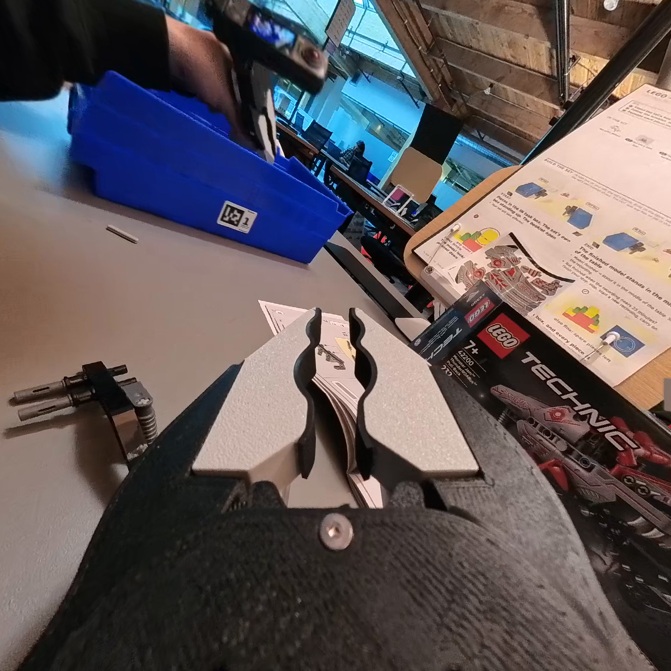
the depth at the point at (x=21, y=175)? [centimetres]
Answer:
The point at (x=21, y=175) sits about 22.7 cm away.
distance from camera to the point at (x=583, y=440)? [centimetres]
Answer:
Roughly 21.1 cm from the viewpoint.
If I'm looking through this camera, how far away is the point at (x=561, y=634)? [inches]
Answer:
Maybe 1.5 in.
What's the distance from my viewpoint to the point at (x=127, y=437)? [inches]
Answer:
The point at (x=127, y=437) sits about 4.5 in away.
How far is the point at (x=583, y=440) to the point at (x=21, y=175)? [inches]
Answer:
Just about 19.1 in.
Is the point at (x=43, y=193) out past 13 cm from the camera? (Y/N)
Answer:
Y
